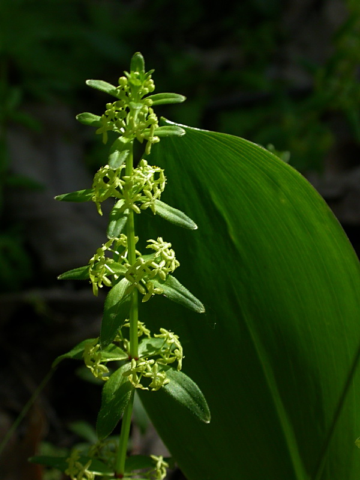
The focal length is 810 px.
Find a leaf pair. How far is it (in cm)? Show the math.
Location: (122, 216)
Opposite edges: (55, 199), (197, 225)
Apparent size = sqrt((197 - 55)^2 + (225 - 199)^2) = 144 px
Actual size: about 3.0 cm
Depth = focal length * actual size / apparent size = 810 * 3.0 / 144 = 16.9 cm
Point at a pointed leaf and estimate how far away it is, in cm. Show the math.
Location: (104, 353)
Opposite edges: (54, 360), (125, 351)
Apparent size = sqrt((125 - 54)^2 + (360 - 351)^2) = 72 px
Actual size: about 1.6 cm
Depth = focal length * actual size / apparent size = 810 * 1.6 / 72 = 18.0 cm
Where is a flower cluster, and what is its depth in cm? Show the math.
Location: (134, 270)
Opposite edges: (89, 268), (179, 263)
Apparent size = sqrt((179 - 89)^2 + (268 - 263)^2) = 90 px
Actual size: about 1.9 cm
Depth = focal length * actual size / apparent size = 810 * 1.9 / 90 = 17.1 cm
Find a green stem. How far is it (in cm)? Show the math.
Location: (132, 330)
Opposite edges: (120, 477), (132, 143)
Apparent size = sqrt((132 - 120)^2 + (477 - 143)^2) = 334 px
Actual size: about 7.3 cm
Depth = focal length * actual size / apparent size = 810 * 7.3 / 334 = 17.7 cm
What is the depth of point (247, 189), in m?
0.193
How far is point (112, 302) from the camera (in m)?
0.168
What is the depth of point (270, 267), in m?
0.196
